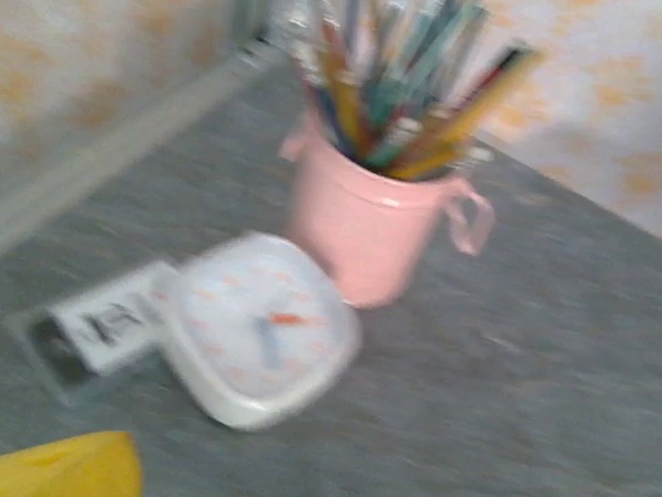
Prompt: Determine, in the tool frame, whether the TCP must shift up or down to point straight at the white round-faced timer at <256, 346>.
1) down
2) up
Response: 1

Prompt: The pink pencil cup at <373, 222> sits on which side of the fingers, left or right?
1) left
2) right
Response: 1

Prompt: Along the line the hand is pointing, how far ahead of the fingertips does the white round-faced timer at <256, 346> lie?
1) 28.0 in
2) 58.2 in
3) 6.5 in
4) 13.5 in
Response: 3

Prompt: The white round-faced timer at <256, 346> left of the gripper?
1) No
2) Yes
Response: 2

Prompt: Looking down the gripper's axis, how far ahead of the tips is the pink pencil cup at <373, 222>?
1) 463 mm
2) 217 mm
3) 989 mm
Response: 2

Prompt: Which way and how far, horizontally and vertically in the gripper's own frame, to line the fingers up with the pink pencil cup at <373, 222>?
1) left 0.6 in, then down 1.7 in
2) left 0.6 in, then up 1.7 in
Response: 1

